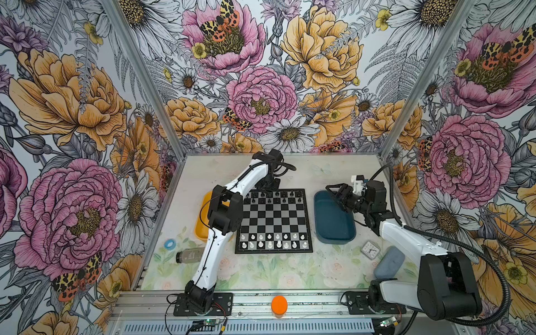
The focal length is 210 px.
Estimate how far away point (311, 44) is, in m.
0.835
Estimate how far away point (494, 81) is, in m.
0.649
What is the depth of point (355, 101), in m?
1.021
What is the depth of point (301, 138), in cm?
118.8
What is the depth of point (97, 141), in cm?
67.6
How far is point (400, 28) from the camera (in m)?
0.800
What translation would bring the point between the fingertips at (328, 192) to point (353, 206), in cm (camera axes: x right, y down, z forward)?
6.0, 4.3, -10.9
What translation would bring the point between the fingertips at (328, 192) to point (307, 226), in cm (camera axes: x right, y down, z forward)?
-7.7, 15.6, 5.9
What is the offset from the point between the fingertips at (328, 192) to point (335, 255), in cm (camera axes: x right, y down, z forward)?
2.6, 25.7, 0.0
